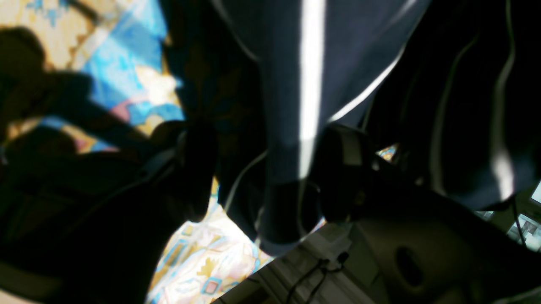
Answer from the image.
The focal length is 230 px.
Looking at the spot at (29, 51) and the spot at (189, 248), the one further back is the spot at (189, 248).
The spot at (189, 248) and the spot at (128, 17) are 12 cm apart.
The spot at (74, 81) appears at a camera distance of 7 cm.
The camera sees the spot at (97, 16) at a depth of 7 cm.
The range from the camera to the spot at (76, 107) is 8 cm.
